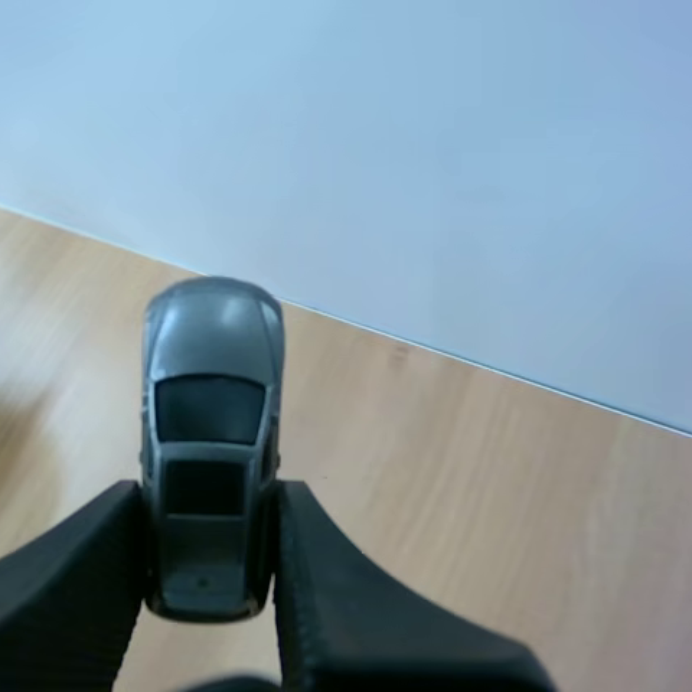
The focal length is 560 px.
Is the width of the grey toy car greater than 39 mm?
No

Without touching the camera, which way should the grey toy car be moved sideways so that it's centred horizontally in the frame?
right

